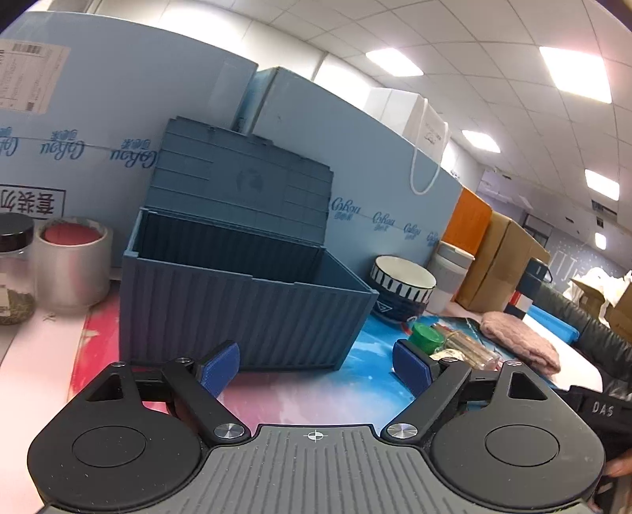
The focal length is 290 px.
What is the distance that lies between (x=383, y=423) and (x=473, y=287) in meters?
0.629

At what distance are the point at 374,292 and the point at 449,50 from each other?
126.37 inches

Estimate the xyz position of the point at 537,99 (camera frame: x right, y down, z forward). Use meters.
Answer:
(2.284, -1.805, 2.006)

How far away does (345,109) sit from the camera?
1.110 ft

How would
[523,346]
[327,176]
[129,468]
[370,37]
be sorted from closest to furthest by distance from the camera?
[129,468], [327,176], [523,346], [370,37]

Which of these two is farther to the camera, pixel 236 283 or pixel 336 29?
pixel 336 29

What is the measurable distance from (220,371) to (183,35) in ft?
1.060

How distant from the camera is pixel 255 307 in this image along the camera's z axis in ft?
0.712

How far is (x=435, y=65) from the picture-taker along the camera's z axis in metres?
2.597

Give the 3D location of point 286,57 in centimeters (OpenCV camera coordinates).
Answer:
(-41.6, -294.5, 323.5)

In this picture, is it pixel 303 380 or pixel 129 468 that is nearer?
pixel 129 468

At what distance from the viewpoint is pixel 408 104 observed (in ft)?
1.382

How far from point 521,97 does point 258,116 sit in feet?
11.248

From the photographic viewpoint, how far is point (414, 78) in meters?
3.232

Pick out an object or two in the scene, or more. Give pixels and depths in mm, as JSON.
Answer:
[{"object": "blue container box", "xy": [245, 312], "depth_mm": 215}]

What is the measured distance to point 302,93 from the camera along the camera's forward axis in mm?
299

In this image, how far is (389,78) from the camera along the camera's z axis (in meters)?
3.624

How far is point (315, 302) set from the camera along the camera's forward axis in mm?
241
